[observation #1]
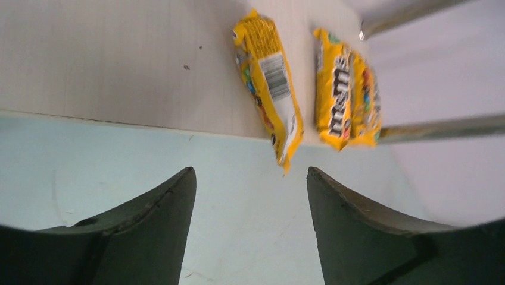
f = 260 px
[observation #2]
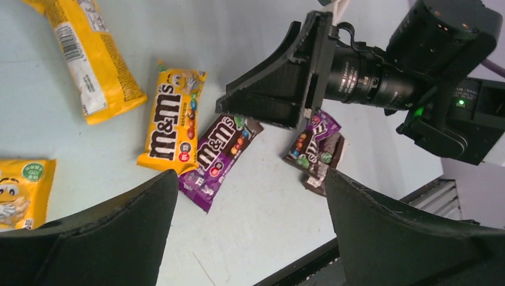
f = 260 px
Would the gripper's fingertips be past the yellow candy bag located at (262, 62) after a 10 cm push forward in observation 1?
Yes
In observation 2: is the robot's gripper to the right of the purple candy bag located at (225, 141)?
Yes
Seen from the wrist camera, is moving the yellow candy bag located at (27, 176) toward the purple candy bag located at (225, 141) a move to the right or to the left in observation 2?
right
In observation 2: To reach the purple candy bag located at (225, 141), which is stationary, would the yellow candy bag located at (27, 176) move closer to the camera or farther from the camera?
farther
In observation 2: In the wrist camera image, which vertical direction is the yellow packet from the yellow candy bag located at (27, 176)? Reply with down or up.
up
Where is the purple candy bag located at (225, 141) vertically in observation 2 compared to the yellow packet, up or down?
down
